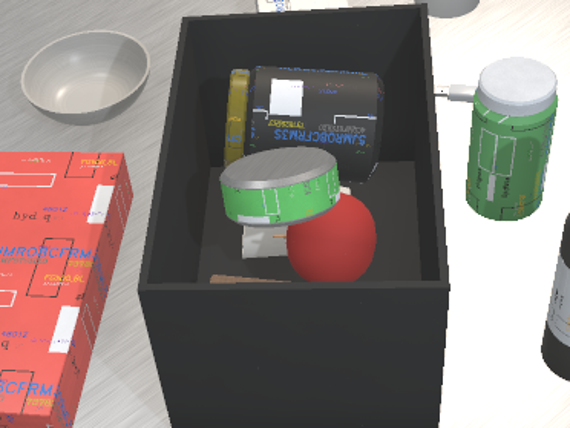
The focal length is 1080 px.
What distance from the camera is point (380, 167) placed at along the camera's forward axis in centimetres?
100.9

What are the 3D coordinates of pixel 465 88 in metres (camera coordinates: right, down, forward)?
(0.171, -0.120, 1.068)

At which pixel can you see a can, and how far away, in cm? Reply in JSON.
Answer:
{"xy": [281, 187], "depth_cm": 75.4}

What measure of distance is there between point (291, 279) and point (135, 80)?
1.025ft

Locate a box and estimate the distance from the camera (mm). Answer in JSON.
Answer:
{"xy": [11, 279], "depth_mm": 869}

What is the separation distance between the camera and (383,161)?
1015 mm

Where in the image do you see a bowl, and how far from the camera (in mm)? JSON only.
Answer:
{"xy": [86, 77], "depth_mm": 1131}

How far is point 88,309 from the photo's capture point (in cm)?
86.7

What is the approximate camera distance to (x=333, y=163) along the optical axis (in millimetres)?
782

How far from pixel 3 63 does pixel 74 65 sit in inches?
3.74

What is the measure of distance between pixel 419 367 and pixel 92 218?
12.59 inches

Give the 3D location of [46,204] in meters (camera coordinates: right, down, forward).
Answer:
(-0.207, -0.009, 0.928)

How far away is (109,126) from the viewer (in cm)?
108.2

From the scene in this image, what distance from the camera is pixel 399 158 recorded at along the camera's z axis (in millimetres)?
1011

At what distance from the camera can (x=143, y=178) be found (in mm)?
1025

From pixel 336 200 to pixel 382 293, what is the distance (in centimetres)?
11.1

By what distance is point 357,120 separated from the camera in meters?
0.843
